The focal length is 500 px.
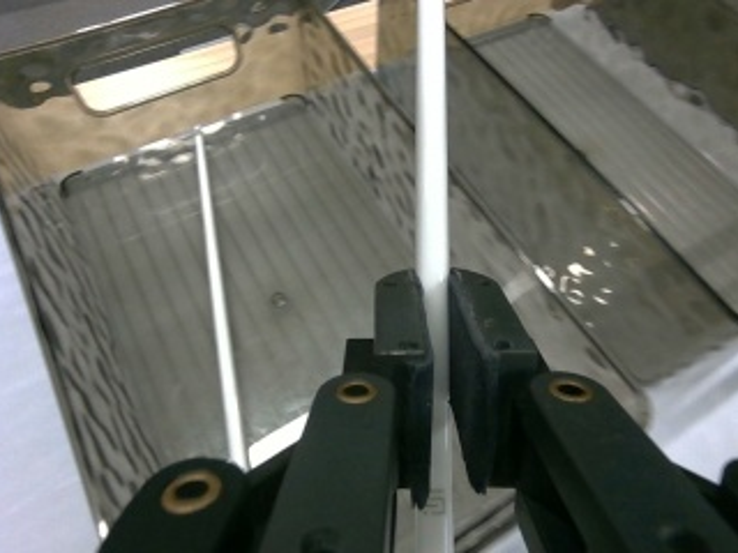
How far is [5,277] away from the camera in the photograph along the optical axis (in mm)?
254

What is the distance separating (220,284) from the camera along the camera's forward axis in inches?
9.74

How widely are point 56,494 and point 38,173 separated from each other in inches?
6.14

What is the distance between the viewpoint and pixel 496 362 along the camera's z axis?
73 mm

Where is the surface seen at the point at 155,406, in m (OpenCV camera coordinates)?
(-0.092, 0.057, 0.221)

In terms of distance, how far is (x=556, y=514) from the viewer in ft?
0.199

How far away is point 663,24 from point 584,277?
186mm

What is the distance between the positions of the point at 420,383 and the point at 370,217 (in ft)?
0.668

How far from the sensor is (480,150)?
0.859 feet

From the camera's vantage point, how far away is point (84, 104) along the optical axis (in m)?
0.260

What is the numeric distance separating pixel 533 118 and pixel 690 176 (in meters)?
0.151

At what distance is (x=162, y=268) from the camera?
255 mm

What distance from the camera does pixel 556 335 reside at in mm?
177

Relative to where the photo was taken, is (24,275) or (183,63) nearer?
(24,275)

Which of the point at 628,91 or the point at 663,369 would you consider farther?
the point at 628,91

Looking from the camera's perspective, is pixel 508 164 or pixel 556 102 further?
pixel 556 102

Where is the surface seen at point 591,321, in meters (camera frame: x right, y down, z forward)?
(0.109, 0.022, 0.239)

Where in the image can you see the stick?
(432, 148)
